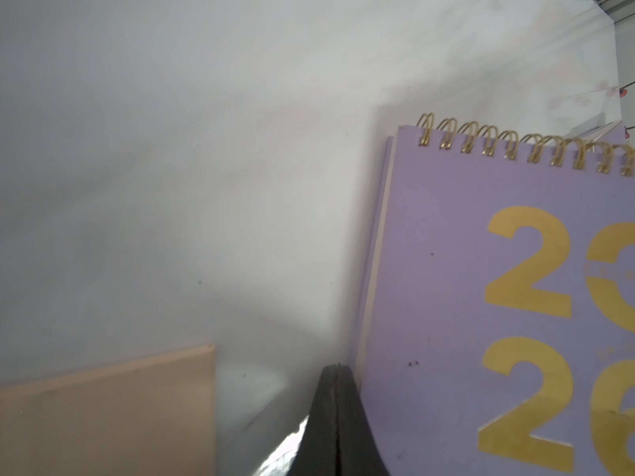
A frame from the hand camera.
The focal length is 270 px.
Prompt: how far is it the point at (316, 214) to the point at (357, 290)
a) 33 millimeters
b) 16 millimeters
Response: a) 33 millimeters

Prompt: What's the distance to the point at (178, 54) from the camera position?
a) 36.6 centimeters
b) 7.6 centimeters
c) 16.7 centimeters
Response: b) 7.6 centimeters

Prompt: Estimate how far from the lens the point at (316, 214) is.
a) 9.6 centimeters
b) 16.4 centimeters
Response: a) 9.6 centimeters

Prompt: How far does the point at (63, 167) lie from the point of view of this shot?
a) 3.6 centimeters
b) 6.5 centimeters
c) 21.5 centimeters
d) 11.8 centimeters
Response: b) 6.5 centimeters

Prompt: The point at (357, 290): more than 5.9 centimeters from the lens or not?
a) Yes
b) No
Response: a) Yes

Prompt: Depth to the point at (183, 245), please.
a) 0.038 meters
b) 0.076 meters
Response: b) 0.076 meters

